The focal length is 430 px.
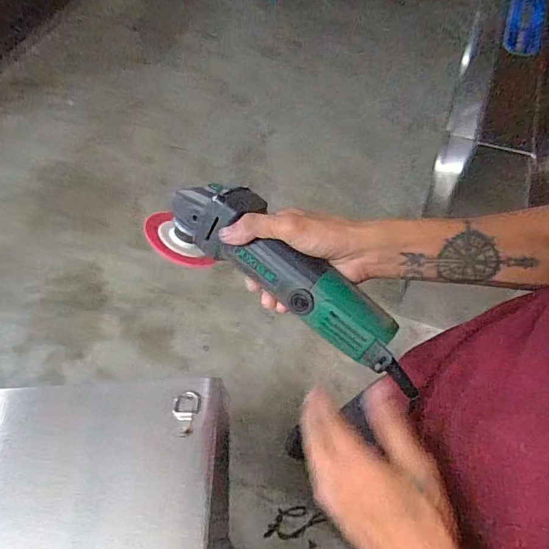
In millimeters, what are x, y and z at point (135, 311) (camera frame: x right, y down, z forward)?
(-529, 139, 1641)

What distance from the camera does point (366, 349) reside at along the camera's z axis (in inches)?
15.29

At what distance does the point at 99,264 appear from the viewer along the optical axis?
1756 millimetres

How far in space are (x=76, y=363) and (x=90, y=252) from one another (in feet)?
1.576

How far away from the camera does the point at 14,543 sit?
422mm

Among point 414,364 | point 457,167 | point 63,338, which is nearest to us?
point 414,364

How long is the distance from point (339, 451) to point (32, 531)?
32.4cm

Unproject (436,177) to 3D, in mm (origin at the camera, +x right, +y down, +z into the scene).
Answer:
(753, -452, 2019)

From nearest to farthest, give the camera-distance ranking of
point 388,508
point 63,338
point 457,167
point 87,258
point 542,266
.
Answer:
point 388,508
point 542,266
point 63,338
point 87,258
point 457,167

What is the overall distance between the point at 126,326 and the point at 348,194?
1062 mm

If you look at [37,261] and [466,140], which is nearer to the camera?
[37,261]

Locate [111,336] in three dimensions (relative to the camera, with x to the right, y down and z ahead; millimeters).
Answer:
(-596, 228, 1582)

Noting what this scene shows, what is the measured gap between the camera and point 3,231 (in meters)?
1.952

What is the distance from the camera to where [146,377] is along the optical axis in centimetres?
151.5

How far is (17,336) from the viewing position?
1587 mm

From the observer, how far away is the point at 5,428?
0.515 meters

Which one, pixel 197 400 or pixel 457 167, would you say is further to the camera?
pixel 457 167

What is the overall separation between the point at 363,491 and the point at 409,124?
2046 mm

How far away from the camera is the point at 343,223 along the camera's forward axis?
0.402m

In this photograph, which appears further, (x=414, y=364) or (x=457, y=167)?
(x=457, y=167)

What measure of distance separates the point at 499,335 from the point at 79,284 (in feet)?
5.372

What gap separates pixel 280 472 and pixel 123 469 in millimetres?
937

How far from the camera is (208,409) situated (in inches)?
20.54
